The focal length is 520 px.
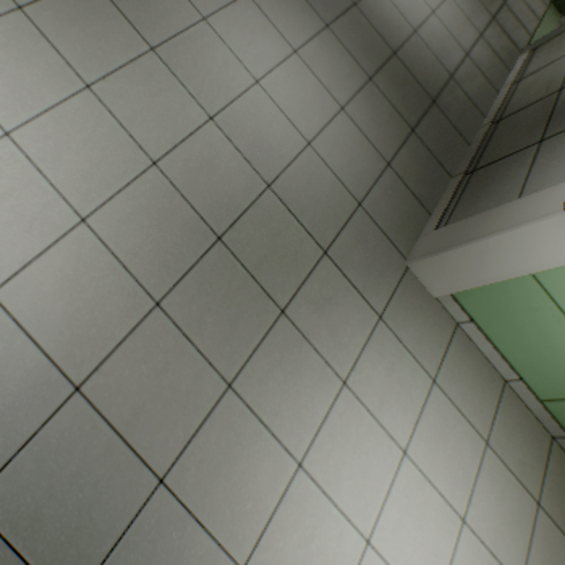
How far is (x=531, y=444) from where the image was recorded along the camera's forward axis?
3.75 metres

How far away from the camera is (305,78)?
3353mm

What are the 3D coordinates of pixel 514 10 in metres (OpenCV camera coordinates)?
(2.52, -3.03, 5.82)

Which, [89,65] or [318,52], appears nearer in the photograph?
[89,65]

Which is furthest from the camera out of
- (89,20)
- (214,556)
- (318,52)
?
(318,52)

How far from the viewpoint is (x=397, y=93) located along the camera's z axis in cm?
397

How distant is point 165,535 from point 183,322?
82cm

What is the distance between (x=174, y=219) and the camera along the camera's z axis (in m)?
2.47

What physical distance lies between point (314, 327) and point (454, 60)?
315 cm

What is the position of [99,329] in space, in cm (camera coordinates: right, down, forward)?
(-77, 19, 212)

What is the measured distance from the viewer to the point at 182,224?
249 cm

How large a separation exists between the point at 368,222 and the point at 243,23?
1.50 m

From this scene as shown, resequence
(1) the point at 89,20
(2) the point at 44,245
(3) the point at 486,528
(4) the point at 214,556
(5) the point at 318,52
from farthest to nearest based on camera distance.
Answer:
(5) the point at 318,52
(3) the point at 486,528
(1) the point at 89,20
(4) the point at 214,556
(2) the point at 44,245

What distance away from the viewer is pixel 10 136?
80.1 inches

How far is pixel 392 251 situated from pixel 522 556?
180 cm

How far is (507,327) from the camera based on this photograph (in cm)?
347

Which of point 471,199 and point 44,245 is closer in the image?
point 44,245

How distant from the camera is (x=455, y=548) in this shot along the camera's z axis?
10.1ft

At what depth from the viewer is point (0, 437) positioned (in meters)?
1.81

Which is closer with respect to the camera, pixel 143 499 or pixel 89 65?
pixel 143 499

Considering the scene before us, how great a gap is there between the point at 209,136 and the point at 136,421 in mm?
1493

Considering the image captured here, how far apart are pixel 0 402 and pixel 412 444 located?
2141 mm

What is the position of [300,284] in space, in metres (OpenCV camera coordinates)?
(0.08, -0.01, 2.87)
